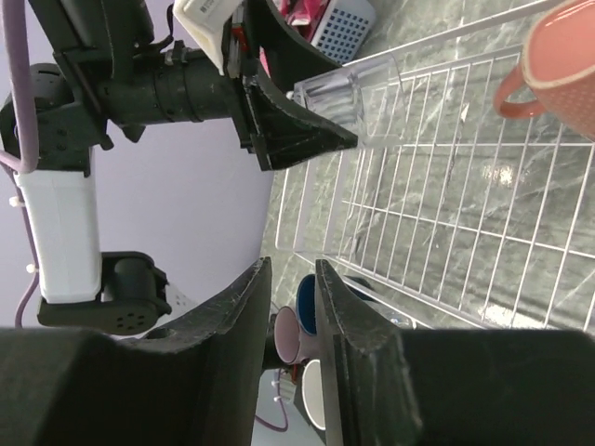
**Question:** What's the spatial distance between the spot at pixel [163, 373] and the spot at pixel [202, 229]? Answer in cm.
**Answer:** 87.3cm

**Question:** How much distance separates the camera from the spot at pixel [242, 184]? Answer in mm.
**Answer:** 908mm

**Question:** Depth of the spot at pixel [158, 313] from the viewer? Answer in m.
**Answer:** 0.454m

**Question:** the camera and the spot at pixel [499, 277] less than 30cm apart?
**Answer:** no

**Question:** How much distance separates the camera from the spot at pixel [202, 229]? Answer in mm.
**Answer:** 890mm

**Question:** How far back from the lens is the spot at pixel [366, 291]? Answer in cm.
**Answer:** 52.3cm

